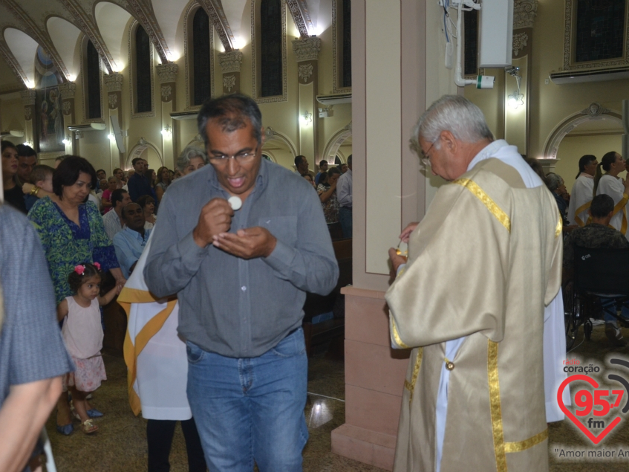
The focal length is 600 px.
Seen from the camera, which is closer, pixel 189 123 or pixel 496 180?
pixel 496 180

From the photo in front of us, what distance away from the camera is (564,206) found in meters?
6.49

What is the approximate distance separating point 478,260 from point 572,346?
4.01 metres

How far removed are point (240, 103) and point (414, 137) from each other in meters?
0.75

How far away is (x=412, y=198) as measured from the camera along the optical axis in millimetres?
2986

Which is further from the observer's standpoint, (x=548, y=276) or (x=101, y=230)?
(x=101, y=230)

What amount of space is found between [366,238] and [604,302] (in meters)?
3.04

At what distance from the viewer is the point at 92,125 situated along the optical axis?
64.5 feet

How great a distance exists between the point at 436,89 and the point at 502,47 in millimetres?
420

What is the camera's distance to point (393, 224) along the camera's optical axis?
3076mm

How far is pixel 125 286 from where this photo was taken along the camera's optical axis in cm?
239

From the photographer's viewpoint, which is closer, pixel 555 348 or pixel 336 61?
pixel 555 348

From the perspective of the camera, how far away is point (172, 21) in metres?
17.3

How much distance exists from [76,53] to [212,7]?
23.1ft

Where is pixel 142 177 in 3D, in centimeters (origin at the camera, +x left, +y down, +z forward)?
(246, -84, 854)

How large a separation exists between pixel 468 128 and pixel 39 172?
126 inches

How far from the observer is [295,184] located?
189 centimetres

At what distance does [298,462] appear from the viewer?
71.8 inches

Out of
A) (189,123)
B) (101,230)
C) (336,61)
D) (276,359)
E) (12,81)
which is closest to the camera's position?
(276,359)

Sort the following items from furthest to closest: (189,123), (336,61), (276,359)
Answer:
1. (189,123)
2. (336,61)
3. (276,359)

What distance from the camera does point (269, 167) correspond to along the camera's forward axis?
6.29 ft

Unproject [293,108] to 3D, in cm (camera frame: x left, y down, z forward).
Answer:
(55, -336, 1585)

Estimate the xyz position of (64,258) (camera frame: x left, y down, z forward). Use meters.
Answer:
(1.52, 0.14, 3.64)
